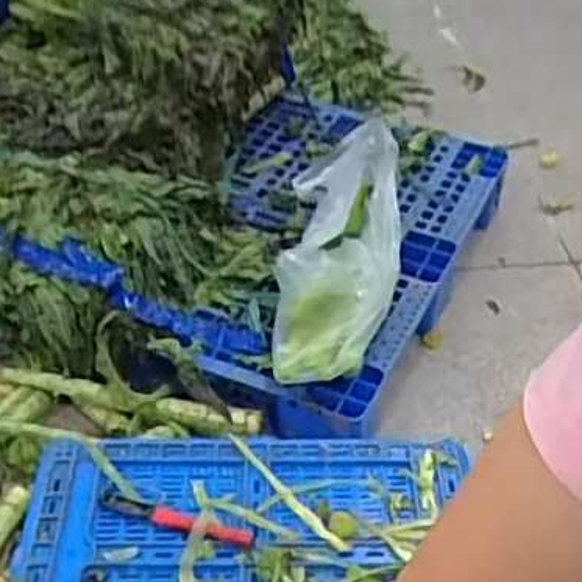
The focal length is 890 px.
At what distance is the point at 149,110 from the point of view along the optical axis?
1979mm

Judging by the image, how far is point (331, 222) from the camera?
69.17 inches

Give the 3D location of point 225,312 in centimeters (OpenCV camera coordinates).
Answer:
(-12.7, 4.3, 174.8)

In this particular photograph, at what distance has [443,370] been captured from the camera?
71.53 inches

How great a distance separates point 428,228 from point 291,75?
677 mm

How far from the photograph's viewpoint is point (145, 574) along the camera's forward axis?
108.3 cm

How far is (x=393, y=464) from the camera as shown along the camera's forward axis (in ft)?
3.96

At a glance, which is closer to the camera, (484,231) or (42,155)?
(42,155)

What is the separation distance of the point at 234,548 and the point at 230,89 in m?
1.21

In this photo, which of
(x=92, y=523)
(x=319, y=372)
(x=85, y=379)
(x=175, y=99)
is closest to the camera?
(x=92, y=523)

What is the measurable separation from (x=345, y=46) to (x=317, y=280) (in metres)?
1.37

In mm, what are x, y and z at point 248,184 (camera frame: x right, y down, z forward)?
(-93, -235, 2042)

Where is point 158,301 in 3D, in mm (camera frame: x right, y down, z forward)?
(-253, 22, 1732)

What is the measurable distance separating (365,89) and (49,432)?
1.47 m

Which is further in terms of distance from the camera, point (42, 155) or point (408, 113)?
point (408, 113)

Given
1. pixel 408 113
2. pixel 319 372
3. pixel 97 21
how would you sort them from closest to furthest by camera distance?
pixel 319 372 → pixel 97 21 → pixel 408 113

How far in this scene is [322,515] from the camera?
1141mm

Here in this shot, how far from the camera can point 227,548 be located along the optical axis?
43.44 inches

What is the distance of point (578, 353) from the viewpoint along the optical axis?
0.30 m

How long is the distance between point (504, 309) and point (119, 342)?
33.57 inches

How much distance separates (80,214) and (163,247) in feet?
0.56

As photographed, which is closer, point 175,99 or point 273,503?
point 273,503

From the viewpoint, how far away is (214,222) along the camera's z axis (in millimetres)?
1903
